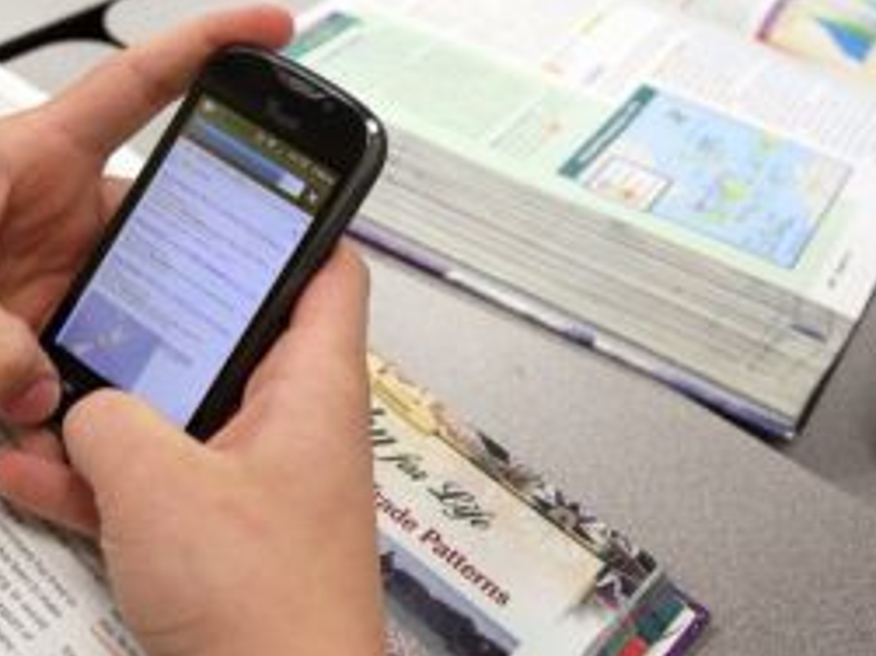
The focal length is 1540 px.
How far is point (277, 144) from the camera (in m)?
0.417
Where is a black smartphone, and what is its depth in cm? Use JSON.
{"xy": [218, 239], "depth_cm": 41.9}
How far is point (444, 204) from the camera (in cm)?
51.5
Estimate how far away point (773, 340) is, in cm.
48.3
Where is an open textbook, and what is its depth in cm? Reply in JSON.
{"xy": [650, 127], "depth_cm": 54.9}
